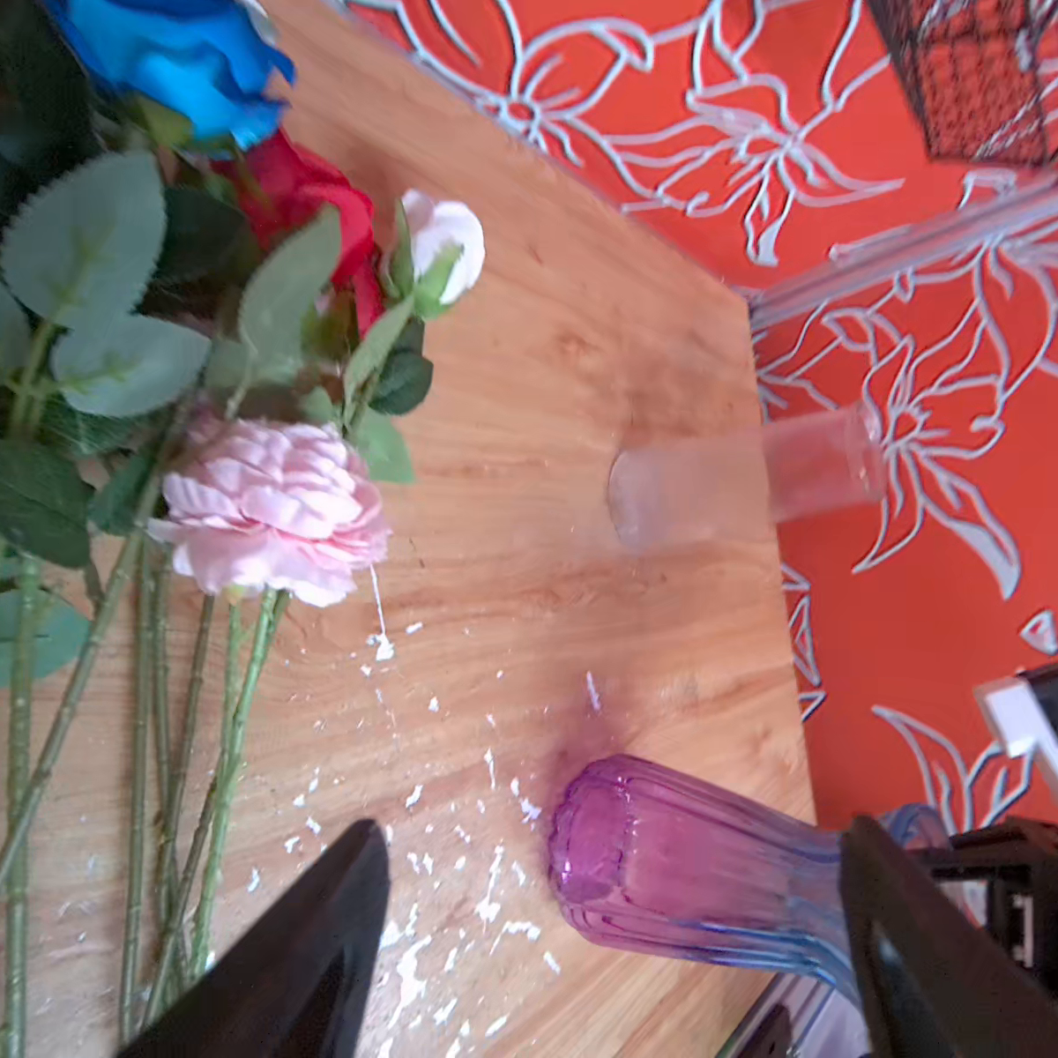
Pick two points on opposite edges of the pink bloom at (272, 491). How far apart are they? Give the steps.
Real size ≈ 5.3 cm
Endpoints: (261, 588), (280, 423)
Apparent size = √((280 - 261)² + (588 - 423)²) = 166 px
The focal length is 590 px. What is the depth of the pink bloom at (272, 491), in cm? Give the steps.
Depth = focal length · real size / apparent size = 590 · 5.3 / 166 = 18.8 cm
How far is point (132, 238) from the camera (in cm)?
18.7
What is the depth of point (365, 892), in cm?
8.7
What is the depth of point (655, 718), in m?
0.500
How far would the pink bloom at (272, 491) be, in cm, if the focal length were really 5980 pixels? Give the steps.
Depth = focal length · real size / apparent size = 5980 · 5.3 / 166 = 190.9 cm
